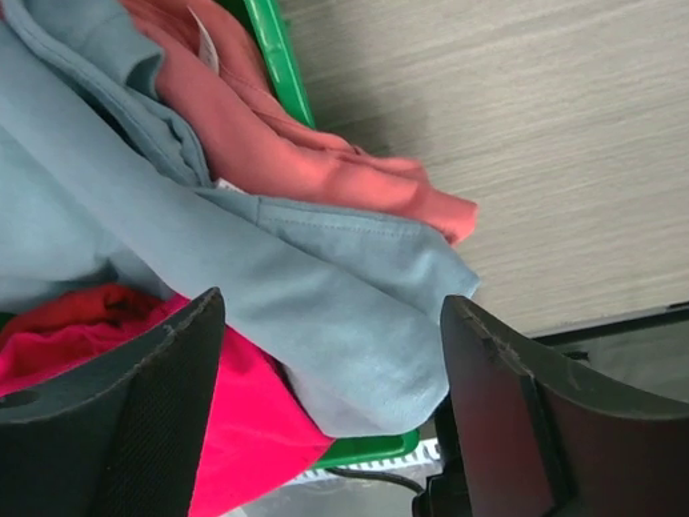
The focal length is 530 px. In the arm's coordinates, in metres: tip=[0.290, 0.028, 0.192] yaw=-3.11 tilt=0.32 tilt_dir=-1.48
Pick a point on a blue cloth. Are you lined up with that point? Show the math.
Blue cloth: pixel (336, 289)
Where the gripper would land: (342, 159)
Gap right in the picture: about -0.001 m
Gap up in the picture: about -0.033 m
Picture right, in the arm's axes = (cos(yaw), sin(yaw)) = (cos(-3.11), sin(-3.11)) = (-1.000, -0.032)
Picture up, in the arm's axes = (-sin(yaw), cos(yaw)) = (0.032, -1.000)
Move = gap right * picture right + gap up * picture up = -0.001 * (-1.000, -0.032) + (-0.033) * (0.032, -1.000) = (0.000, 0.033) m
New position = tip + move = (0.290, 0.028) + (0.000, 0.033) = (0.290, 0.061) m
Distance to move = sqrt(0.000^2 + 0.033^2) = 0.033 m
Lined up (within 0.02 m)? 0.033 >= 0.02, so no
